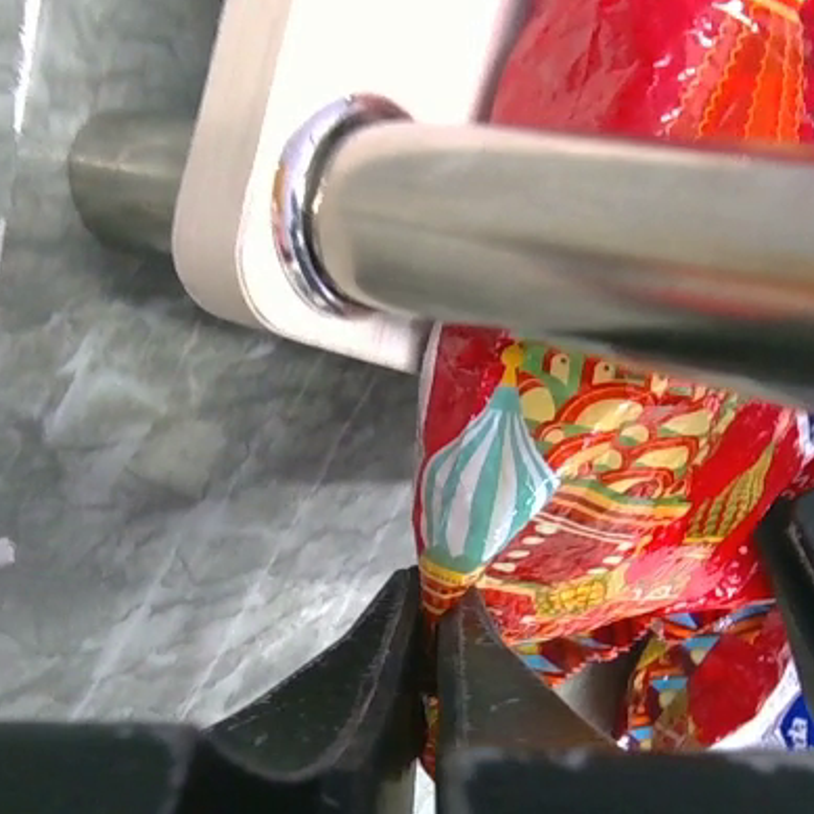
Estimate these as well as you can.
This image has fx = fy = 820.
Prompt: Lateral shift needed to align the end effector with the red candy bag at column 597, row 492, in cm?
Response: 2.9 to the right

